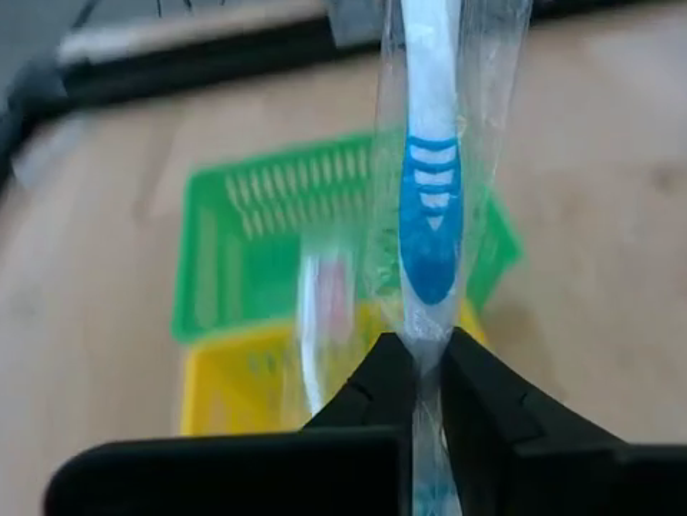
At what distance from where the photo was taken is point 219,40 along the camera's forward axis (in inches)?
17.90

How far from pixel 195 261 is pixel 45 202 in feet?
0.679

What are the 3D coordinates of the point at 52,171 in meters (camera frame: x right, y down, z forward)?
(-0.231, -0.069, 0.391)

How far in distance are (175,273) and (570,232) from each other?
0.241 metres

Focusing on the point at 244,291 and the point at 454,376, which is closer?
the point at 454,376

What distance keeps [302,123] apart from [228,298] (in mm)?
181

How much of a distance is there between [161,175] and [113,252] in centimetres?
7.5

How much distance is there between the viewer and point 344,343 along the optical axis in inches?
6.86

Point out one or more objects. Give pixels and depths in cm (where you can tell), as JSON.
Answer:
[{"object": "yellow tray", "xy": [251, 390], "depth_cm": 20.8}, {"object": "clear wrapper", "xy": [430, 215]}, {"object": "green tray", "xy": [338, 215], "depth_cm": 29.2}]

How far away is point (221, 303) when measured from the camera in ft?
0.785

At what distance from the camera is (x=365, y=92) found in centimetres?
39.0

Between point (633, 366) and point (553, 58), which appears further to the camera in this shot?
point (553, 58)

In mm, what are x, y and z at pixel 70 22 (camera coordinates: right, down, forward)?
(-1552, -1349, 2795)

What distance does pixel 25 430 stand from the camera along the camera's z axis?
0.249 metres

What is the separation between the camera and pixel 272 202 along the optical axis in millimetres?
284

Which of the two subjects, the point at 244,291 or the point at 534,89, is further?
the point at 534,89

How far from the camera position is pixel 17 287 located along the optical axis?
315 millimetres

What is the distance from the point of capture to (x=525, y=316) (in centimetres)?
23.5
